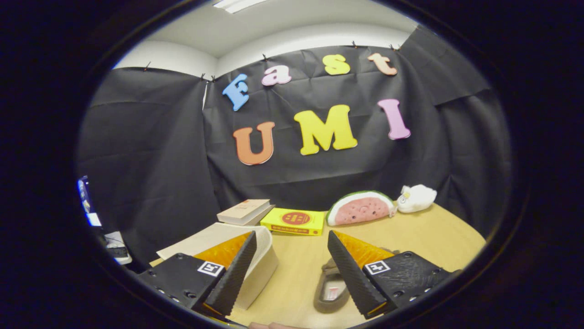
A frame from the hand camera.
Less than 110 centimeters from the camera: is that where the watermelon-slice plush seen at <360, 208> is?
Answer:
yes
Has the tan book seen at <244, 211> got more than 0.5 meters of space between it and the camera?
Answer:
yes
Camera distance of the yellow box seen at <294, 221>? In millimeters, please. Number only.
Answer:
583
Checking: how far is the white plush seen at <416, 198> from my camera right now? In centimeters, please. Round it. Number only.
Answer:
46
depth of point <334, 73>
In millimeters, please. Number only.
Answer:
841
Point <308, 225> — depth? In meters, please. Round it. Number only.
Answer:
0.54
